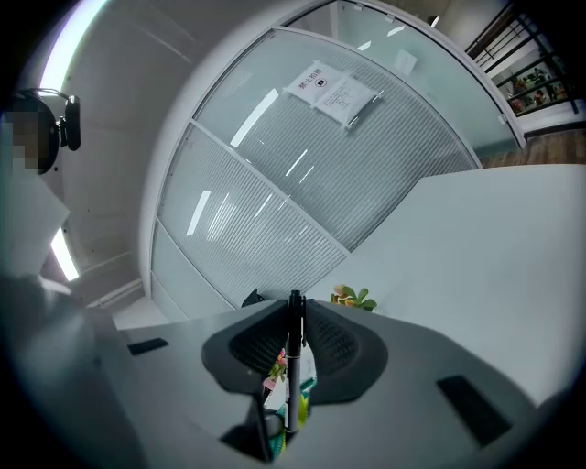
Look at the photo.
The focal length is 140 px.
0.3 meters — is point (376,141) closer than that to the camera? No.
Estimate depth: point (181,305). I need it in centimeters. 145.7 centimeters.
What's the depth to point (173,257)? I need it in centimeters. 124.3 centimeters.
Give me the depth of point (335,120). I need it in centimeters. 64.6 centimeters.
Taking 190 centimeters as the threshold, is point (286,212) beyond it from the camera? No.
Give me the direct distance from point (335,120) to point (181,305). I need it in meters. 2.573 meters.
